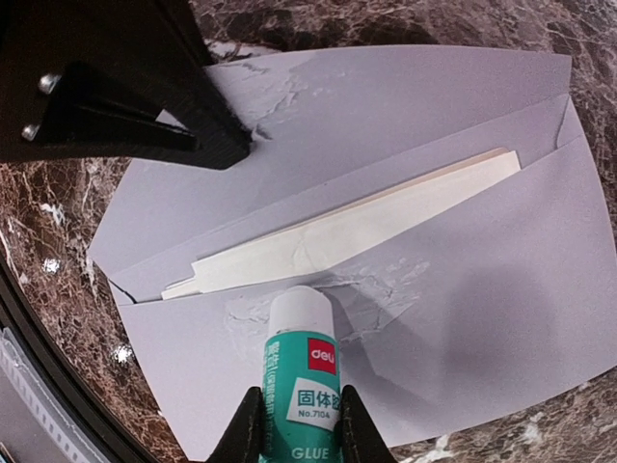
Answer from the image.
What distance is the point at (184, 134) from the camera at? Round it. 9 cm
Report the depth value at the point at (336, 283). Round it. 11 cm
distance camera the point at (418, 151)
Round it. 10 cm
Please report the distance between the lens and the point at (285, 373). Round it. 8 cm
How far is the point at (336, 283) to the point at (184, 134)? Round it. 7 cm
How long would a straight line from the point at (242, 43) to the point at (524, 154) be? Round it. 11 cm
